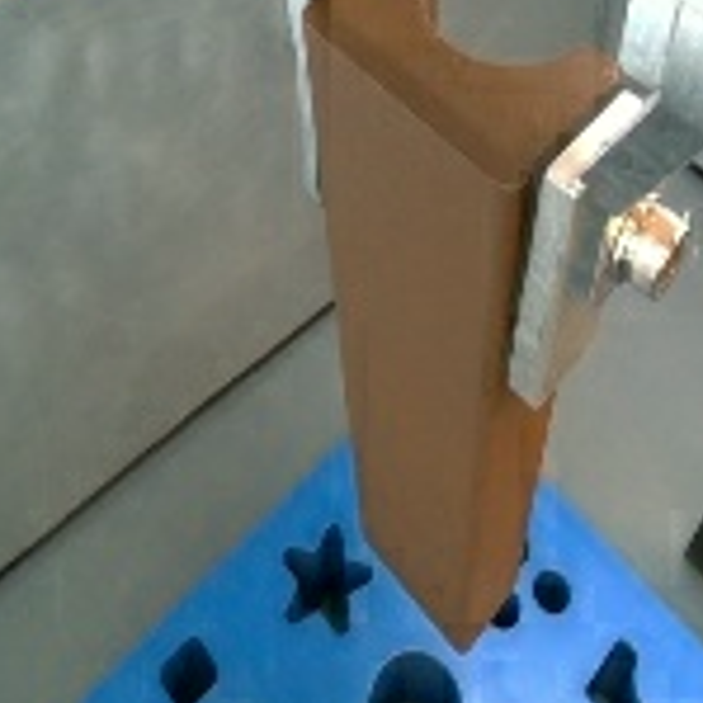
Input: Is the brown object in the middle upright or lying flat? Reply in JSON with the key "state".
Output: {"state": "upright"}
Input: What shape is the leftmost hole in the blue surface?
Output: It is shaped roughly like a diamond.
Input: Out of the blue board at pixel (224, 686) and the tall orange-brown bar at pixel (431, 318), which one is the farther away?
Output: The blue board
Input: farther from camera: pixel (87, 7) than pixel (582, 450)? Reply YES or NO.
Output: NO
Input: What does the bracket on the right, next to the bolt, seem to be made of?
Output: Silver-coloured metal
